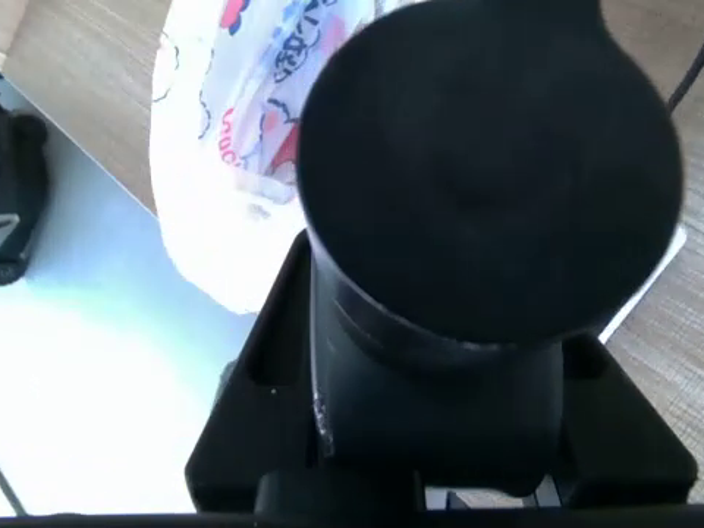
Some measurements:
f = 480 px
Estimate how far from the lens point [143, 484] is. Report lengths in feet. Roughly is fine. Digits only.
4

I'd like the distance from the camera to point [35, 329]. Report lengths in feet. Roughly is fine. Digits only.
5

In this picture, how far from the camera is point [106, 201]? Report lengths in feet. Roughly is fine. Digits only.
5

